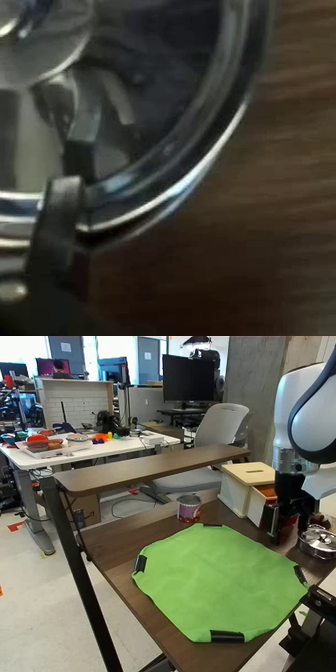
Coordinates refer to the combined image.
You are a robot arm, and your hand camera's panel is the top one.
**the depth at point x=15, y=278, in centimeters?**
Roughly 11.8cm.

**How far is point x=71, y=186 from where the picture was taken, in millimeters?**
The camera is 150mm from point x=71, y=186.

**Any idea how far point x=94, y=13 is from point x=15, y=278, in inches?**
Close to 2.5in.

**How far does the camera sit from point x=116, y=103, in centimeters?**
Maybe 16.7cm.

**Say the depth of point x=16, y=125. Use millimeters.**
The camera is 169mm from point x=16, y=125.

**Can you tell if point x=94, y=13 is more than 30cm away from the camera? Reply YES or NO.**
NO

